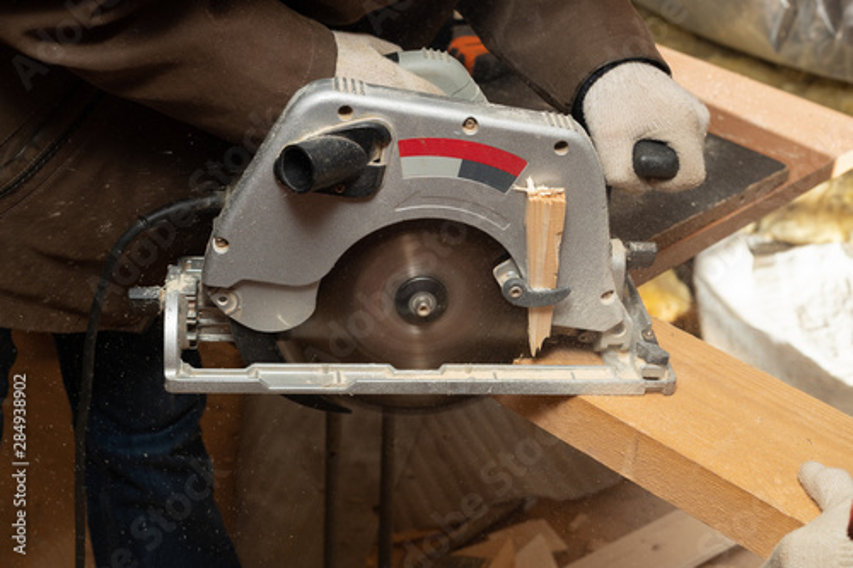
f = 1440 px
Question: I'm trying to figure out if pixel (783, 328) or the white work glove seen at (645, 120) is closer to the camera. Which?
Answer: white work glove seen at (645, 120)

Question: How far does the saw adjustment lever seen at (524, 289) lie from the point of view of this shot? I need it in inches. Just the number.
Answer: 39.0

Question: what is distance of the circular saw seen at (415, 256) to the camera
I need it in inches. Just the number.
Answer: 39.1

